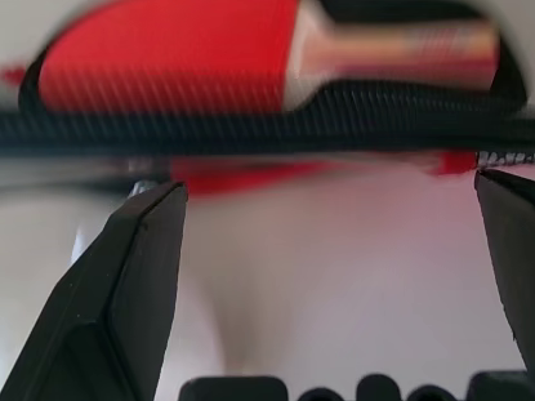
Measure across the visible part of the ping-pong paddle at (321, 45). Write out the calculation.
Actual size: about 25.2 cm
Edges: (53, 45), (498, 45)
Apparent size = 498 - 53 = 445 px
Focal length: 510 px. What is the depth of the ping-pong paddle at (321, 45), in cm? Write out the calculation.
Distance = focal length * actual size / apparent size = 510 * 25.2 / 445 = 28.9 cm
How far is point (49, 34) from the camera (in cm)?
31.3
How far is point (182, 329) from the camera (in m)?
0.203
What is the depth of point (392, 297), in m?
0.208
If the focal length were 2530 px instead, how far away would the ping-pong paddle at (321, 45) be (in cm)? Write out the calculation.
Distance = focal length * actual size / apparent size = 2530 * 25.2 / 445 = 143.3 cm
